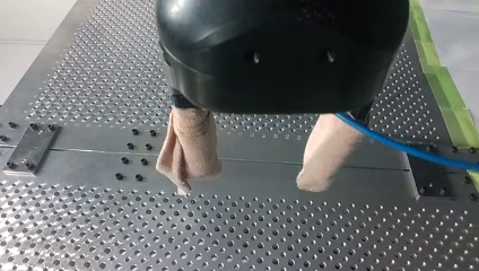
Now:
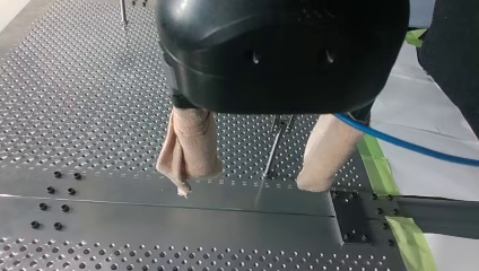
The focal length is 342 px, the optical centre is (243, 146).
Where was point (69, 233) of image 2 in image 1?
[149, 183]
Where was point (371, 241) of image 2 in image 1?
[450, 194]
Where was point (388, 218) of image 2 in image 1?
[470, 172]
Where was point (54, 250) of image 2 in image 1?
[137, 198]
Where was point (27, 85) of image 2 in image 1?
[101, 51]
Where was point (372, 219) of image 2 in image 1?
[451, 173]
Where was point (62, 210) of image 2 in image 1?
[142, 164]
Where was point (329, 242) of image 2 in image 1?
[403, 195]
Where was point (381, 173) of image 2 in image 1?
[462, 125]
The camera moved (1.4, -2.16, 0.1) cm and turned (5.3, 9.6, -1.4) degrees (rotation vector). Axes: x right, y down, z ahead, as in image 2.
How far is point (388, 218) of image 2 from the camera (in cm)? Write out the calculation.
Match in image 1: (470, 172)
Lens distortion: small
With the camera's turn undone = (470, 172) rotated by (-5.3, -9.6, 1.4) degrees = (396, 205)
Disparity in y = 205 - 218 = -13 px
Pixels from centre = 205 - 146 = 59 px
Depth = (focal length · move down - pixels from centre · move ahead) / disparity = (342 · (-2.16) - 59 · 0.1) / (-13) = (-738.72 - 5.9) / (-13) = -744.62 / (-13) = 57.3 cm
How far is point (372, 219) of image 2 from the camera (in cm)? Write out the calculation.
Match in image 1: (451, 173)
Lens distortion: small
With the camera's turn undone = (451, 173) rotated by (-5.3, -9.6, 1.4) degrees = (380, 206)
Disparity in y = 206 - 219 = -13 px
Pixels from centre = 206 - 146 = 60 px
Depth = (focal length · move down - pixels from centre · move ahead) / disparity = (342 · (-2.16) - 60 · 0.1) / (-13) = (-738.72 - 6) / (-13) = -744.72 / (-13) = 57.3 cm
